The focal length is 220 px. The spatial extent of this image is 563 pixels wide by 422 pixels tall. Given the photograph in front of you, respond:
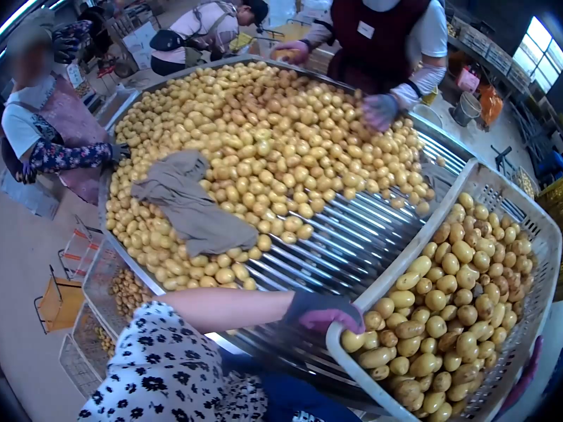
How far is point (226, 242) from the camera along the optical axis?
500 mm

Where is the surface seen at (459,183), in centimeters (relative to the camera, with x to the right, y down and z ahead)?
(36.2, -5.2, 32.9)

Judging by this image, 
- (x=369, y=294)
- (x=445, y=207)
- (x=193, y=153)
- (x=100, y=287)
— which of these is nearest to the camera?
(x=369, y=294)

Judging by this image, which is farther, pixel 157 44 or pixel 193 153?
pixel 157 44

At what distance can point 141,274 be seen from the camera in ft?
1.693

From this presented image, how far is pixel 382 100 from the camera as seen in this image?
551 mm

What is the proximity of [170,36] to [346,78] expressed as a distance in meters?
1.069

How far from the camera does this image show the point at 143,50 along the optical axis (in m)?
1.989

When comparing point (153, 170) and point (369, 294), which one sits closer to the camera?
point (369, 294)

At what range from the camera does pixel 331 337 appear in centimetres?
25.7

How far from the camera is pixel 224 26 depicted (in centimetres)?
91.7

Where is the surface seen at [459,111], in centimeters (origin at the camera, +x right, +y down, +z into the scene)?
(236.8, -128.0, 189.9)

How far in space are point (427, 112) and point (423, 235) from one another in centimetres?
177.1

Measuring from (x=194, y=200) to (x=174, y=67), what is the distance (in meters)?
1.045

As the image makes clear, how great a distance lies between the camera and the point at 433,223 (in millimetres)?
310

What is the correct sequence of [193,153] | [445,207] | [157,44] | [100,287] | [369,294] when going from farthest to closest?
[157,44] > [100,287] > [193,153] > [445,207] > [369,294]

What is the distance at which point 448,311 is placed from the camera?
268 millimetres

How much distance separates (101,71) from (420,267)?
3283 mm

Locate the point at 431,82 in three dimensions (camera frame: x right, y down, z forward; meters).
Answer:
(0.511, -0.428, 0.505)

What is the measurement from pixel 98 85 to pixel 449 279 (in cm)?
332.4

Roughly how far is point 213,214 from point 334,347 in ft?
1.310

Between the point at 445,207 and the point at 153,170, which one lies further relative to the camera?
the point at 153,170

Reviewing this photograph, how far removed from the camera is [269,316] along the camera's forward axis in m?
0.290
